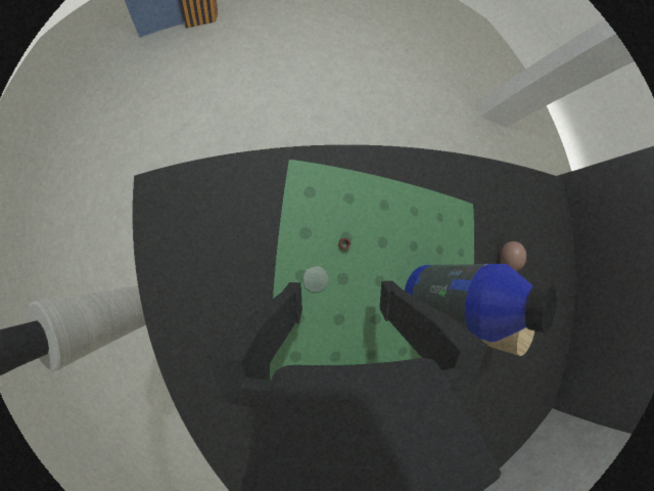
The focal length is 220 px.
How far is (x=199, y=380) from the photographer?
15.8 cm

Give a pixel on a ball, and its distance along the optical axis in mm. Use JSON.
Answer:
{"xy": [513, 255], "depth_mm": 222}

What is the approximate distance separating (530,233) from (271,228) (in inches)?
17.22

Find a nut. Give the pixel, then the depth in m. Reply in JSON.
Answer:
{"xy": [347, 243], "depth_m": 0.198}

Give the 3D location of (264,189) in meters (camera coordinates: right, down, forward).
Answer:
(-0.055, -0.049, 0.187)

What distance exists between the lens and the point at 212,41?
0.78m

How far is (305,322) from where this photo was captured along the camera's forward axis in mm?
187

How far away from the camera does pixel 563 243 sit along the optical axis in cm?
34.9

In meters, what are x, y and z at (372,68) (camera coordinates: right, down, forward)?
(0.264, -1.031, 0.992)

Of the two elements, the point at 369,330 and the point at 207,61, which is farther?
the point at 207,61

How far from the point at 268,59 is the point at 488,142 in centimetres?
152.7

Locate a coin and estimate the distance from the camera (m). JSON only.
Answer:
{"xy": [316, 278], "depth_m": 0.190}

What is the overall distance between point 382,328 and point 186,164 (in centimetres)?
24.6

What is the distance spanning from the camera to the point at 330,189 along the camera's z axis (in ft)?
0.66

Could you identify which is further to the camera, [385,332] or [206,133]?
[206,133]

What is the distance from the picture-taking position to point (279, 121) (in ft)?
2.75

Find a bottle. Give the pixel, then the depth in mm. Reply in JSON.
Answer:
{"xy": [484, 298], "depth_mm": 118}

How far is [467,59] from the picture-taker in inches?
51.97

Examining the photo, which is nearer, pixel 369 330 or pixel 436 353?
pixel 436 353

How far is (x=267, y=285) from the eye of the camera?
18.2 cm

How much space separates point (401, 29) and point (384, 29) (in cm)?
21.1
